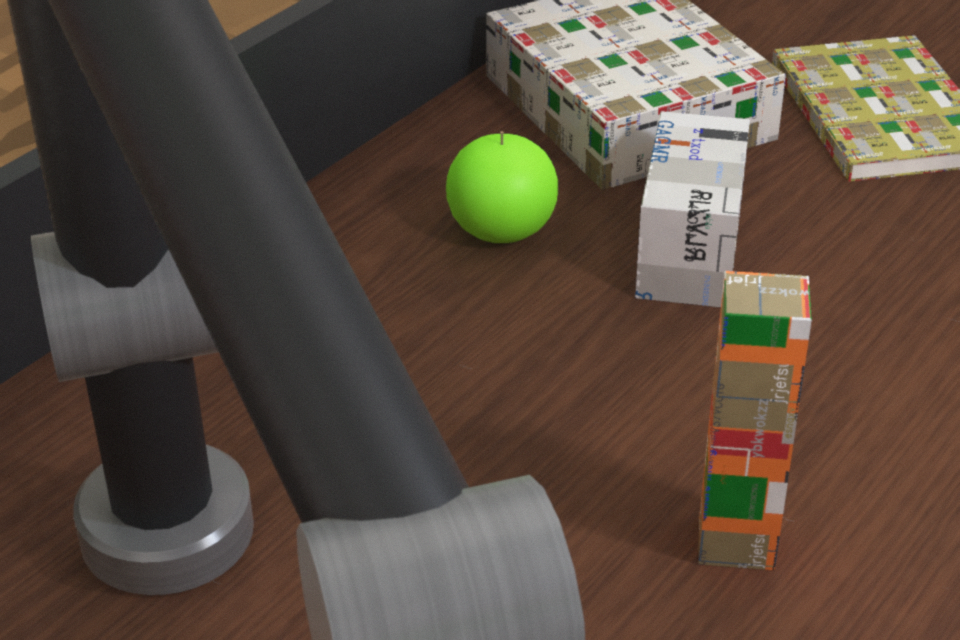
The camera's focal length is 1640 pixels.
Tell me the distance from the viewpoint to the box @ (691, 208).
A) 649 mm B) 1127 mm
=> B
For this image, determine the depth of the point at (324, 434).
A) 587 mm B) 1281 mm
=> A
What's the depth of the book @ (877, 105) in this frame?
A) 1359 mm B) 2046 mm
=> A
How far away from the viewer does the point at (784, 614) sit?
A) 2841 mm B) 942 mm C) 1636 mm
=> B
how far away is the point at (283, 397) from the camera in this shot
A) 279 mm B) 597 mm
=> B
Could you work out the distance between the box @ (691, 208) and the book @ (877, 105)?
A) 313 mm B) 601 mm
=> A
Work out how far the point at (499, 121) is from the camera's viewpoint.
A) 2689 mm B) 1375 mm
=> B
